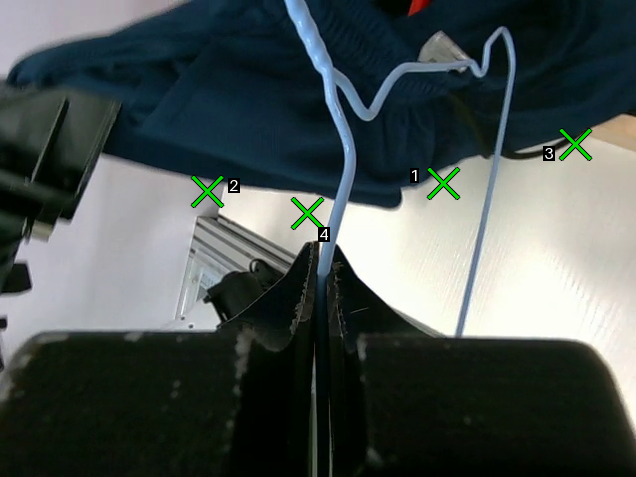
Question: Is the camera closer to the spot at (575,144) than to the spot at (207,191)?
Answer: yep

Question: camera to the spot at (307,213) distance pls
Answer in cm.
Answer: around 64.4 cm

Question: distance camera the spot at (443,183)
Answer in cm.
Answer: around 50.1 cm

